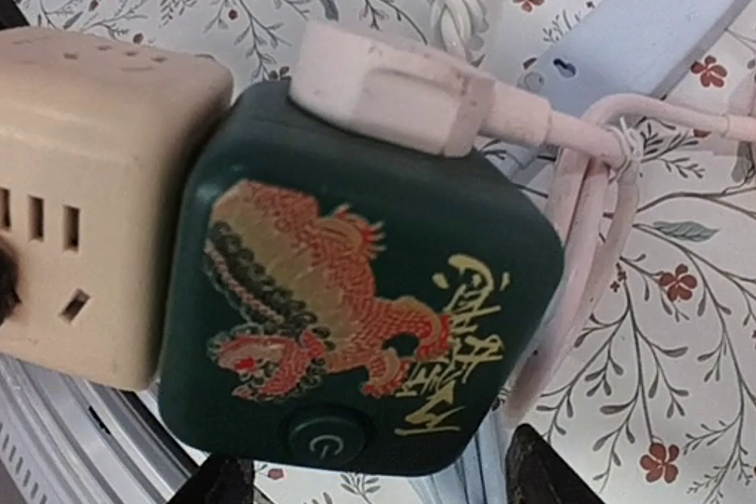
Considering only the image's vertical axis, the way the beige cube adapter lies from the dark green socket cube near 362,285 is up.
Horizontal direction the beige cube adapter must be moved in the image to align with the gripper: right.
In the photo, the beige cube adapter appears, relative to the dark green socket cube near 362,285, more to the left.
